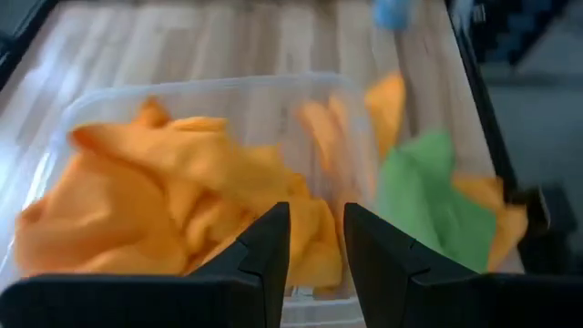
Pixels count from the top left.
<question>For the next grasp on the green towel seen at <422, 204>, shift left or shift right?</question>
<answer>Right, no doubt.</answer>
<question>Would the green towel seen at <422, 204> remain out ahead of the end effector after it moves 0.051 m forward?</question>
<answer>yes</answer>
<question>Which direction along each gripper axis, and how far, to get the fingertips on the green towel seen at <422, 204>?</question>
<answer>Shift 0.097 m right, 0.059 m down and 0.125 m forward.</answer>
